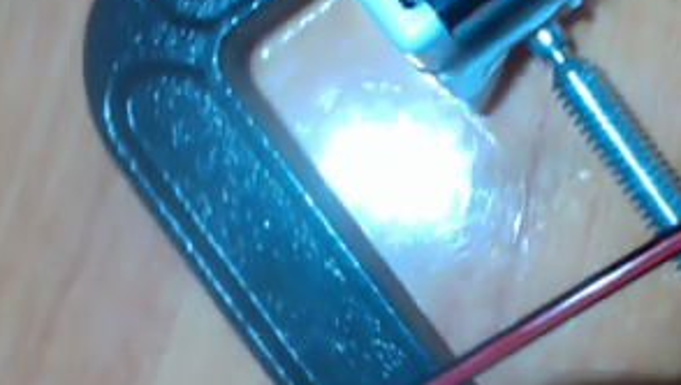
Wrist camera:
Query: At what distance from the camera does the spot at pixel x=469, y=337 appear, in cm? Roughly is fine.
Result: Maybe 32cm.
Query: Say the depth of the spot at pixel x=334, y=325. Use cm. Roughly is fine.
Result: Approximately 31cm.
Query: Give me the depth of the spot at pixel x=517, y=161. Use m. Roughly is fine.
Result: Estimated at 0.32m.
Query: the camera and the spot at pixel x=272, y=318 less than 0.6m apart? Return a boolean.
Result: True
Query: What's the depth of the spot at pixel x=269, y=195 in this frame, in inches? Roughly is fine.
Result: That's 12in.
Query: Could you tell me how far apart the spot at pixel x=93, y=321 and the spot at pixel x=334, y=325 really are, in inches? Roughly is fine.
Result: Straight line: 3in.
